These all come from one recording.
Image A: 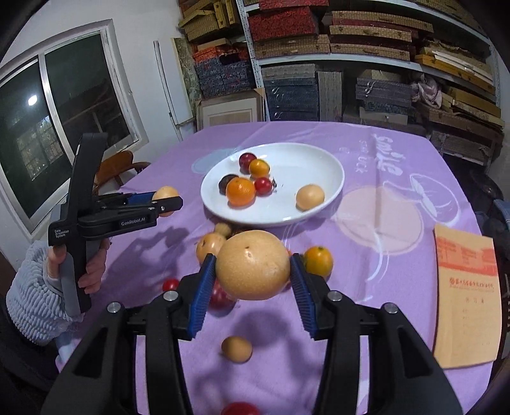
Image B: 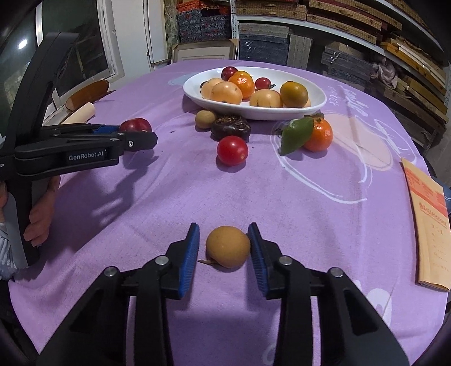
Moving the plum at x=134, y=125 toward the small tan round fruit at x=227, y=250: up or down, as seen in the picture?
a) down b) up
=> a)
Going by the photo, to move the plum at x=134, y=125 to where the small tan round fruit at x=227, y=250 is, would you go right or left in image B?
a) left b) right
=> b)
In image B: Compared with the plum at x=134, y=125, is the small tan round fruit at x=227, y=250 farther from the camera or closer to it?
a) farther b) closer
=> b)
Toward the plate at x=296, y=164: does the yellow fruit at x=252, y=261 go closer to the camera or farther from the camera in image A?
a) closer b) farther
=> b)
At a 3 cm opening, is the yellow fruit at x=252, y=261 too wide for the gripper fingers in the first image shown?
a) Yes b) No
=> a)
